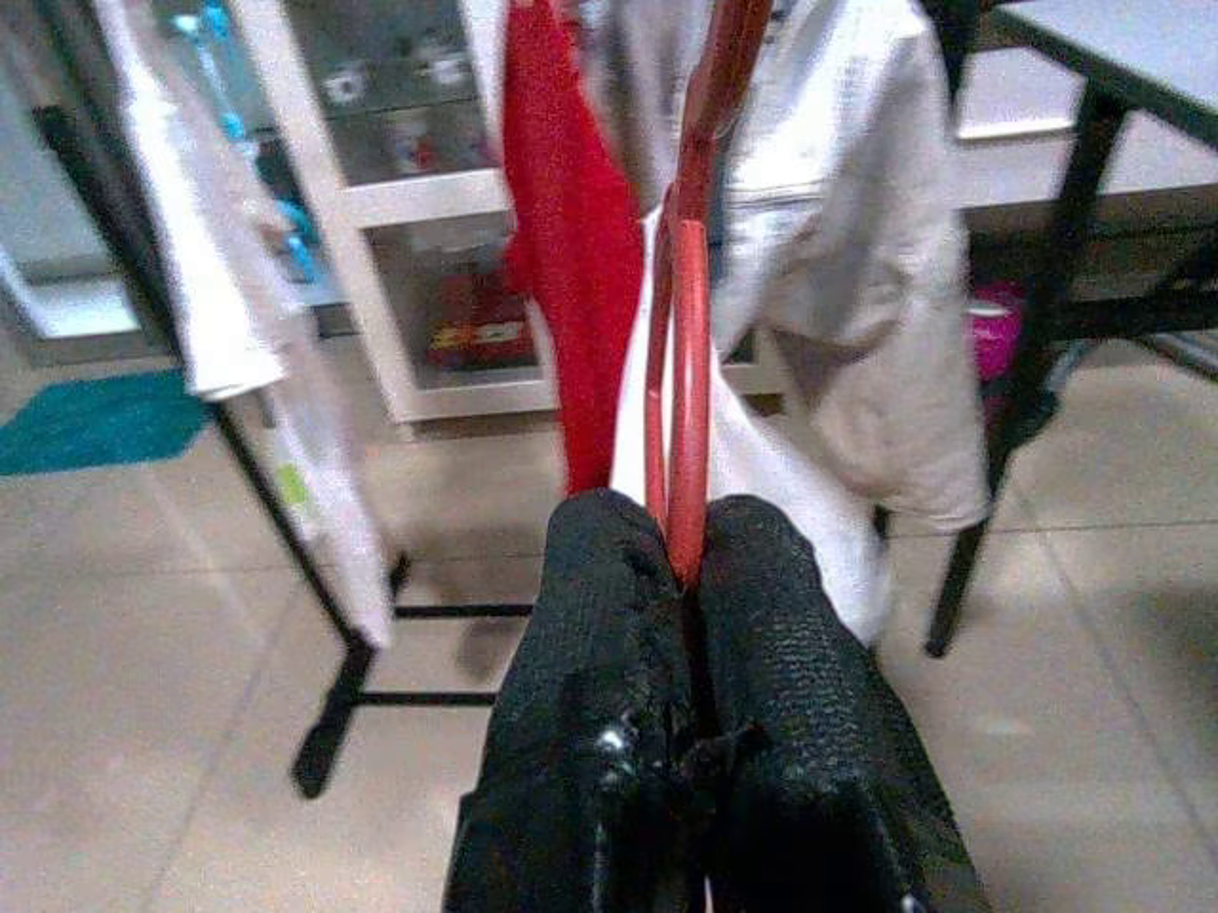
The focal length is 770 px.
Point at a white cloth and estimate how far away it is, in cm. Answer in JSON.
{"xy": [248, 333], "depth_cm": 52.9}
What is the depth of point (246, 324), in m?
0.527
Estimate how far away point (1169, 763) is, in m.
0.784
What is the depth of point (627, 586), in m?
0.070
